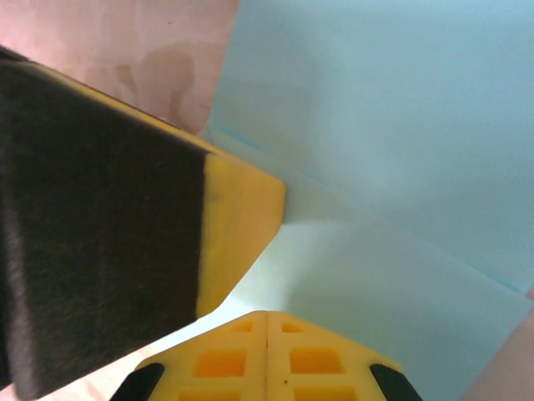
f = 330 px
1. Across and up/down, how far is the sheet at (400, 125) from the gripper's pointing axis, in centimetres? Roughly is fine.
Right: 3 cm and up: 6 cm.
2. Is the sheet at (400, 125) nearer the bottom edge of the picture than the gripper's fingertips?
No.
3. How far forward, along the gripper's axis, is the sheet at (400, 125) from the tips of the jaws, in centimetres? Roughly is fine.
About 1 cm.
